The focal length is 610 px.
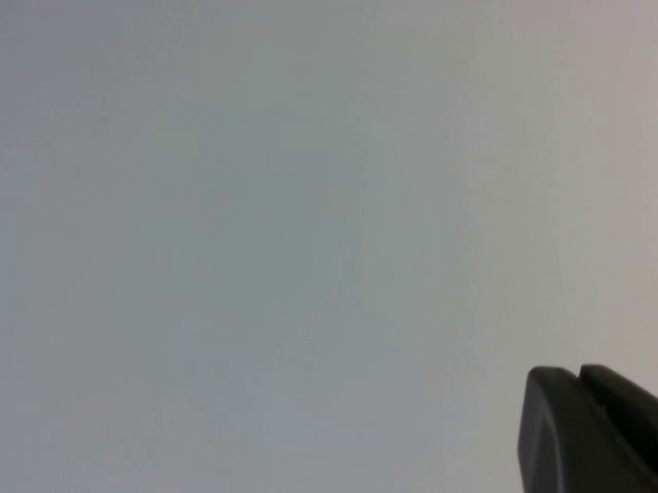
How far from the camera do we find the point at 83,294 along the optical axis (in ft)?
1.767

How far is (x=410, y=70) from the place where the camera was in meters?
0.529

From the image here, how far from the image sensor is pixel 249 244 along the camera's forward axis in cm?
54.2

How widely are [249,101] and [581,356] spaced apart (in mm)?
378

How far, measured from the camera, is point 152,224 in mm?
535

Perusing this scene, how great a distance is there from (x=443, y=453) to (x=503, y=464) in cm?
5.6

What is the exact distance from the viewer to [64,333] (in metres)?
0.542

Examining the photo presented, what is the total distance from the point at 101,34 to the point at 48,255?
0.627ft

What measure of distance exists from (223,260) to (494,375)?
0.270m

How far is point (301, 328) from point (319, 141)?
0.167 m

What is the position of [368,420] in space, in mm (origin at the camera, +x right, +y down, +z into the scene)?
(36, 161, 580)

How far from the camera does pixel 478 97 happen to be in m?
0.536

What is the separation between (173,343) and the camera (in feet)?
1.799

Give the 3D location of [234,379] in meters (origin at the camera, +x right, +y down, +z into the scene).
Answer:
(-0.086, 0.118, 0.556)

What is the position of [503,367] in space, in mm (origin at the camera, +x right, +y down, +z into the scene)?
(159, 109, 569)

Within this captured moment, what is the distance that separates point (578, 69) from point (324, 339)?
0.325 m

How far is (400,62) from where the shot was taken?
0.527m

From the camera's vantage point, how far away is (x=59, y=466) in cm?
55.2
